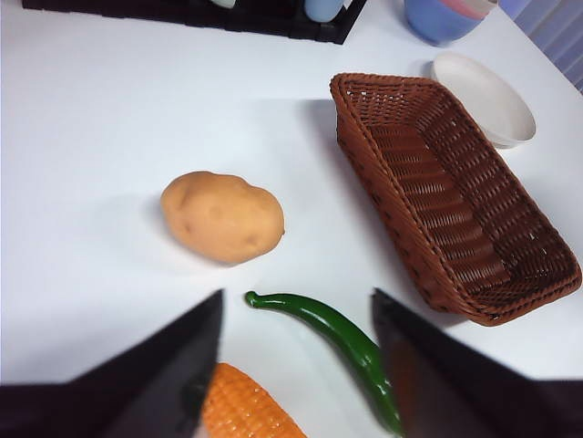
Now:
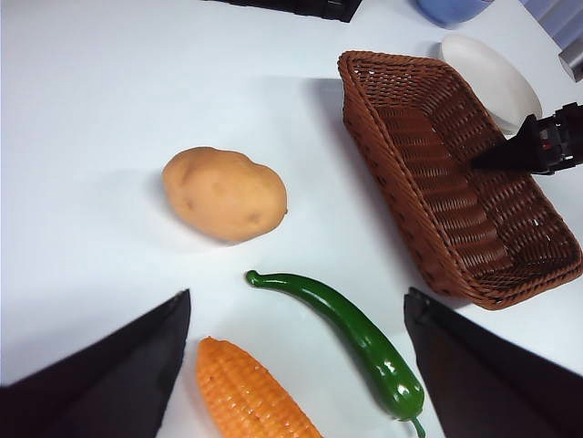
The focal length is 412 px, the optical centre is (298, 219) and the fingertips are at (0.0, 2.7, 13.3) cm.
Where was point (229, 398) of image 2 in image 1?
[229, 421]
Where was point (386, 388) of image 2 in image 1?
[388, 407]
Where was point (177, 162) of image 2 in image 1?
[175, 187]
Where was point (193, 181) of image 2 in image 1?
[191, 204]
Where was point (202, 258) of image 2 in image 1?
[201, 280]
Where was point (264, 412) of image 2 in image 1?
[264, 435]
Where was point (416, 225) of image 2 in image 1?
[411, 242]
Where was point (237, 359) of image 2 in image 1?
[237, 382]
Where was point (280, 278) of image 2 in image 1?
[279, 298]
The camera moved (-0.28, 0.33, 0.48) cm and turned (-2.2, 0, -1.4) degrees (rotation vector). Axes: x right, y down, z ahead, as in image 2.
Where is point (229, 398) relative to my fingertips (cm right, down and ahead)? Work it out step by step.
Same point in image 1: (229, 421)
Lens distortion: small
With the camera's turn undone = (229, 421) rotated by (2.2, 0, 1.4) degrees = (226, 400)
Disparity in x = 226 − 229 = -3 px, too small to triangulate
Estimated depth ≈ 22.9 cm
Right of the camera = (x − centre x) × depth / focal length = (229 − 298) × 22.9 / 412 = -3.8 cm
Down from the camera = (y − centre y) × depth / focal length = (398 − 219) × 22.9 / 412 = 9.9 cm
From the fingertips = (right, down, depth) − fingertips = (-3.8, 9.9, 22.9) − (0.0, 2.7, 13.3) = (-3.8, 7.2, 9.6) cm
Between the fingers? no
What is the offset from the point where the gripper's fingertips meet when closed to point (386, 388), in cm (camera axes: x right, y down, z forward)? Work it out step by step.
Same point in image 1: (388, 407)
Lens distortion: small
With the camera's turn undone = (388, 407) rotated by (2.2, 0, 1.4) degrees = (382, 390)
Disparity in x = 382 − 386 = -4 px, too small to triangulate
Estimated depth ≈ 29.2 cm
Right of the camera = (x − centre x) × depth / focal length = (386 − 298) × 29.2 / 412 = 6.2 cm
Down from the camera = (y − centre y) × depth / focal length = (388 − 219) × 29.2 / 412 = 12.0 cm
From the fingertips = (right, down, depth) − fingertips = (6.2, 12.0, 29.2) − (0.0, 2.7, 13.3) = (6.2, 9.3, 15.9) cm
Between the fingers? no
